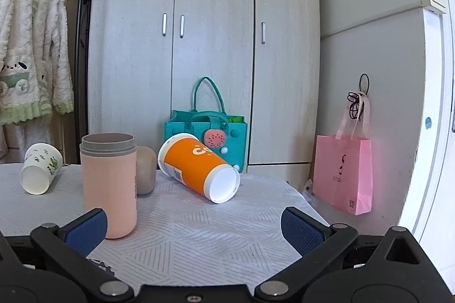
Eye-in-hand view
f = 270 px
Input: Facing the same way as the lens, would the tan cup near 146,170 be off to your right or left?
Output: left
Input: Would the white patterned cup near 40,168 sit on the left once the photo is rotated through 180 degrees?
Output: no
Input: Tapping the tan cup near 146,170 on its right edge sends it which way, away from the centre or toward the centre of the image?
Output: away from the centre
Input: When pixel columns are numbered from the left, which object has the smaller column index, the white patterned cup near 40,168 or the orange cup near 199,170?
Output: the white patterned cup
